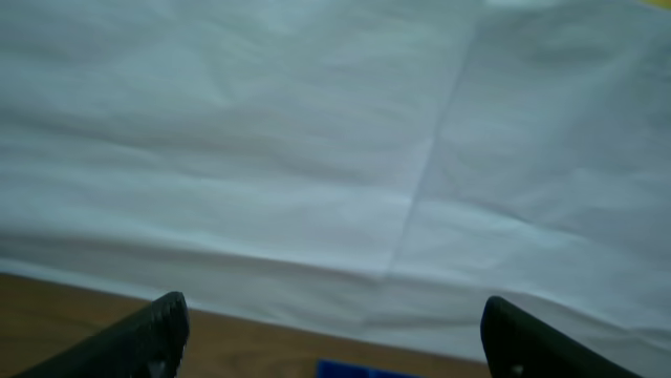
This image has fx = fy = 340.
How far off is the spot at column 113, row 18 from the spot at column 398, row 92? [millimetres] 314 millimetres
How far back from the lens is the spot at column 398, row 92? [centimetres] 37.5 centimetres
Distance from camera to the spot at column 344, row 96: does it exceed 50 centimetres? no
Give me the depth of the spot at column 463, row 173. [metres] 0.403 metres
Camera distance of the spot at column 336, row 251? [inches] 16.9 inches
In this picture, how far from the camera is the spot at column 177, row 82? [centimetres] 37.1 centimetres
